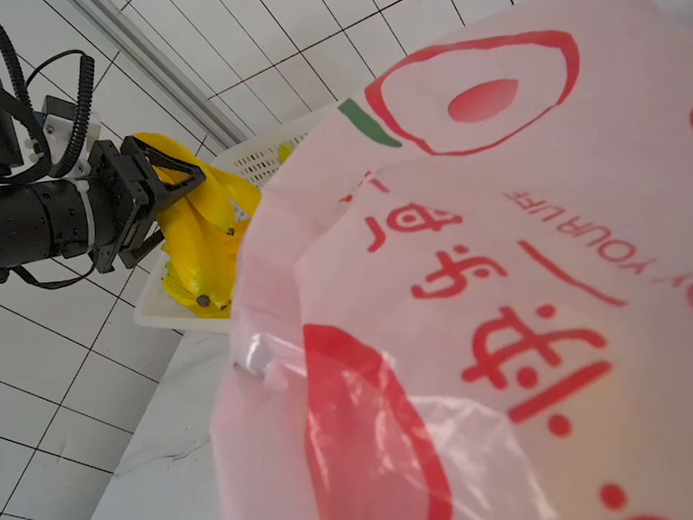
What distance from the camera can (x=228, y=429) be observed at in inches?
4.07

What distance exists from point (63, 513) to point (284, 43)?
678 mm

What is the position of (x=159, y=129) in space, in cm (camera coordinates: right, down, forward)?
(-30.1, -19.1, 79.5)

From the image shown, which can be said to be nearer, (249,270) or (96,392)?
(249,270)

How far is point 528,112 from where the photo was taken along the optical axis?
0.492 feet

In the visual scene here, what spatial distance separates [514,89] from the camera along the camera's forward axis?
0.160 meters

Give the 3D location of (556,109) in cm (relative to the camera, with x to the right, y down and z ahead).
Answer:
(6.1, -4.0, 14.6)

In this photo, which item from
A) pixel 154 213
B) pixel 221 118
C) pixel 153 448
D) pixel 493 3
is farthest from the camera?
pixel 221 118

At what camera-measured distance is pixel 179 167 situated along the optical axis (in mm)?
448

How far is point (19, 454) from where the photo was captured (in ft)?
2.076

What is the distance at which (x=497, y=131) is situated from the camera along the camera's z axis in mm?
149

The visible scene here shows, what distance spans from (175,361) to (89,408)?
5.38 inches

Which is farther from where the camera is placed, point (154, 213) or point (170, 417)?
point (170, 417)

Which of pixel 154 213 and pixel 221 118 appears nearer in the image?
pixel 154 213

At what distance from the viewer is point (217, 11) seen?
64.5 centimetres

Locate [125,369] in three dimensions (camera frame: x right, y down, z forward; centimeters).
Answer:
(-34.2, 16.0, 73.3)

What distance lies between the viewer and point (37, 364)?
0.654m

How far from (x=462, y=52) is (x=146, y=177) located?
12.31 inches

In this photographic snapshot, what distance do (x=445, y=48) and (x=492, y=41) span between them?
0.017 metres

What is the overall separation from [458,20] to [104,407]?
0.672 metres

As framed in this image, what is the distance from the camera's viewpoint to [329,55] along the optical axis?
0.626 meters

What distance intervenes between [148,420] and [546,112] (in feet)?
2.255

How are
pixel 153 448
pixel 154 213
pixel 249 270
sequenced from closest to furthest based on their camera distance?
pixel 249 270 < pixel 154 213 < pixel 153 448
